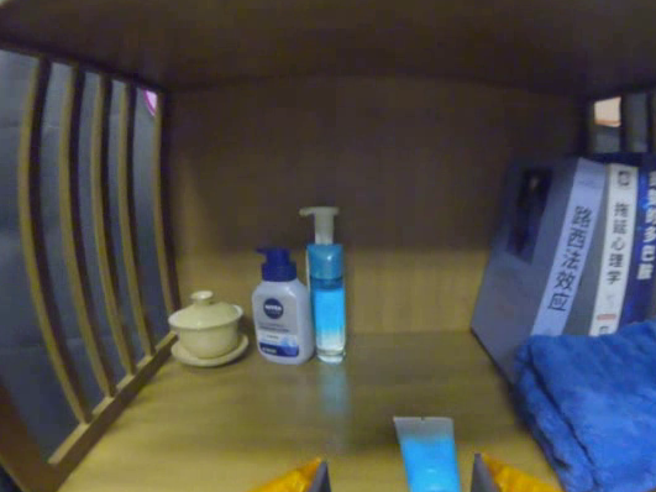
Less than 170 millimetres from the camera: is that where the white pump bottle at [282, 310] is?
nope
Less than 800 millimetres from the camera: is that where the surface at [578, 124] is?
yep
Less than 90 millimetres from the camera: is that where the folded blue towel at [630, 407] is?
nope
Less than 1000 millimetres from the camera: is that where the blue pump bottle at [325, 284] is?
yep
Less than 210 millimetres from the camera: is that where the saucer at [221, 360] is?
nope
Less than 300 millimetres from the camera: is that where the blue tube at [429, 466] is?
yep
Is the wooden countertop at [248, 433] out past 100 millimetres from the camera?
yep
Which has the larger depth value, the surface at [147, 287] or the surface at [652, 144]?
Probably the surface at [147, 287].
